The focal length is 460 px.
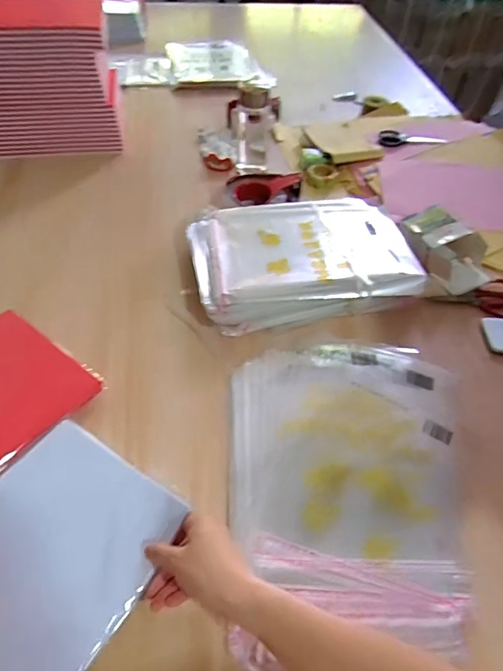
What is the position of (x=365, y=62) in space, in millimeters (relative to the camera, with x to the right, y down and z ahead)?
(414, -989, 1656)

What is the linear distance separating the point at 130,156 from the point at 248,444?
32.04 inches

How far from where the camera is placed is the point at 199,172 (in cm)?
106.9

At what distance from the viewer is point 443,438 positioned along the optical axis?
0.62 m

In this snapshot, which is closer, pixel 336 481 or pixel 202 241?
pixel 336 481

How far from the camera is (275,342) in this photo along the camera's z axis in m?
0.72

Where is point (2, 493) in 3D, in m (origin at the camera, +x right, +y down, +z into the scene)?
(-0.270, 0.171, 0.496)

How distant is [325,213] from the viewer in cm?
87.8

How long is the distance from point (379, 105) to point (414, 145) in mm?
273

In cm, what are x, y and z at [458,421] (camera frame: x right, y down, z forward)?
(28.7, 12.0, 63.5)

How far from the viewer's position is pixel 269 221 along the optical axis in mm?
870

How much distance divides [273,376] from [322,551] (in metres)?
0.24

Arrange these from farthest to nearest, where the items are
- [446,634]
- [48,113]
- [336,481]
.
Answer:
[48,113], [336,481], [446,634]

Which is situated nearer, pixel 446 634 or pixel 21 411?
pixel 446 634

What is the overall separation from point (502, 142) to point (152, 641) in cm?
125.8

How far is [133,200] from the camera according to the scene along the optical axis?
0.99 m

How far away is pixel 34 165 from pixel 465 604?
1.15 metres

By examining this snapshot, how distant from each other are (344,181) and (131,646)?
97.4cm

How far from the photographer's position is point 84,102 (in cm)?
102.7

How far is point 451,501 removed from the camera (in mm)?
560

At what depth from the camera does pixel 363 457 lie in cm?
59.2

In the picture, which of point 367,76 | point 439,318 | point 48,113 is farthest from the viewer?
point 367,76

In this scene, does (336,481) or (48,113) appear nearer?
(336,481)
